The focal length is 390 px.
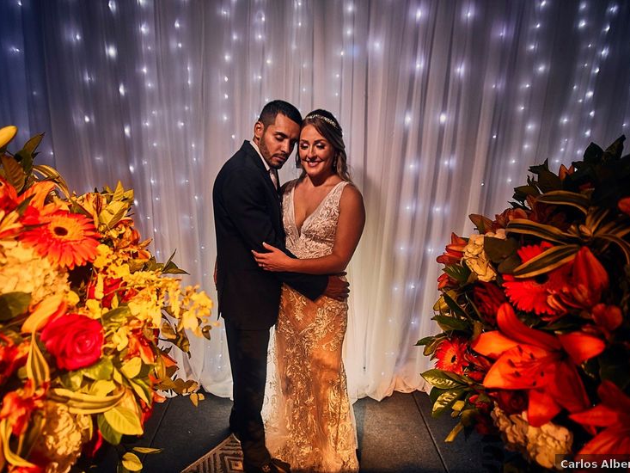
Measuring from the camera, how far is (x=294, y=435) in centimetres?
195

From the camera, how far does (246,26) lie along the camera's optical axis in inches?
83.8

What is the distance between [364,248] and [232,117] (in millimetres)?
1119

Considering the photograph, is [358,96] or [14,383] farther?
[358,96]

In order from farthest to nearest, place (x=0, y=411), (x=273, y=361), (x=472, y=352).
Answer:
(x=273, y=361) > (x=472, y=352) > (x=0, y=411)

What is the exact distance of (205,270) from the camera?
2.44 m

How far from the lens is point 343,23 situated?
2.12 meters

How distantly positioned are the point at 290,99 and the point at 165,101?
746 mm

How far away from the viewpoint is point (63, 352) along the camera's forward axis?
0.54 meters

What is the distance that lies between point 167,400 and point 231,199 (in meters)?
1.54

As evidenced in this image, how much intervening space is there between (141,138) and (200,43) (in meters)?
0.66

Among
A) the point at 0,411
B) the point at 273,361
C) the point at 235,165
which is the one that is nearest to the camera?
the point at 0,411

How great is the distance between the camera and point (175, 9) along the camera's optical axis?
2107 millimetres

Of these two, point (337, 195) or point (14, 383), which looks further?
point (337, 195)

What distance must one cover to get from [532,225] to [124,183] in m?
2.25

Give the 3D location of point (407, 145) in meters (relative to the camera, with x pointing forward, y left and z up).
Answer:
(2.35, -0.55, 0.54)

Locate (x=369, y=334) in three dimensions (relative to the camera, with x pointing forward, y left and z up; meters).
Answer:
(2.59, -0.35, -0.65)

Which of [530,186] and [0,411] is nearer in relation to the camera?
[0,411]

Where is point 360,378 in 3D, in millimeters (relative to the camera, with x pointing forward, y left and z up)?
(2596, -298, -947)

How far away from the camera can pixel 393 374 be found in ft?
8.70

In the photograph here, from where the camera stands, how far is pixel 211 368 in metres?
2.55

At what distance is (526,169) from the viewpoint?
2459 mm

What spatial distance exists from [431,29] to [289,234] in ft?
4.61
